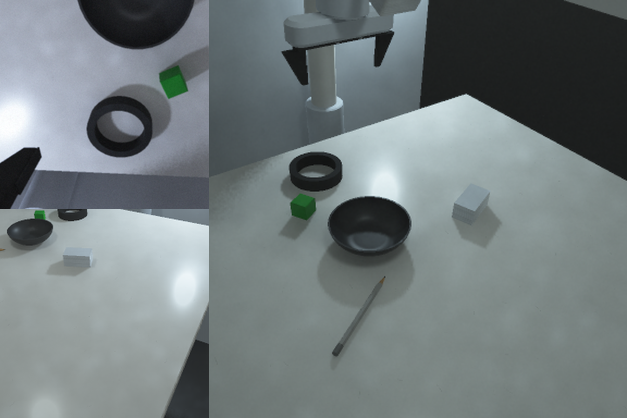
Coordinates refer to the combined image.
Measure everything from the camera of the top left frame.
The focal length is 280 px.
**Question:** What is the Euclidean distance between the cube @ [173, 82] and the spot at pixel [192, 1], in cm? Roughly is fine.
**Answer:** 11 centimeters

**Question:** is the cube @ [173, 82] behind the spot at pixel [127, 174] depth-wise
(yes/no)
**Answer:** No

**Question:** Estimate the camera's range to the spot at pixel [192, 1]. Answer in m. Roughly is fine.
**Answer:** 0.31 meters

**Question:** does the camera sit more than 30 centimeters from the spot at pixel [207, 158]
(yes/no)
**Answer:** Yes

